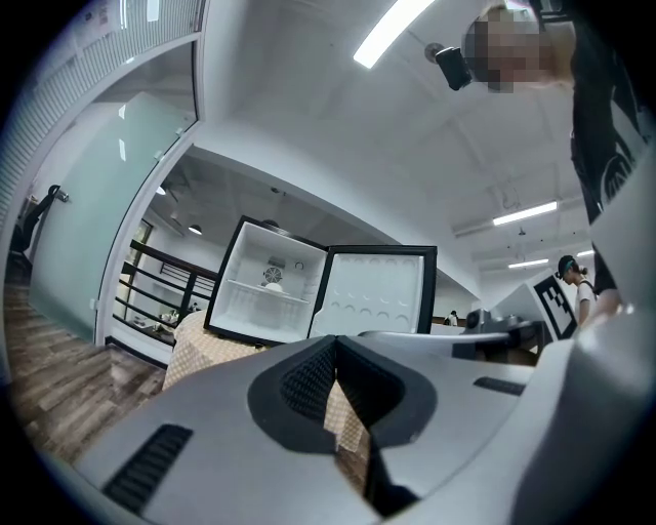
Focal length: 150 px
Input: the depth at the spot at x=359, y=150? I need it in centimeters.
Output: 229.6
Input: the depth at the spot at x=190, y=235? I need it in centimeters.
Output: 373.3
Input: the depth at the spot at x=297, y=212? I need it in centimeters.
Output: 357.0
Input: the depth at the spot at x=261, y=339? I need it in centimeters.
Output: 53.1
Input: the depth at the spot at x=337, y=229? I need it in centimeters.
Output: 382.0
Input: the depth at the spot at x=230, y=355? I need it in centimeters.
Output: 38.6
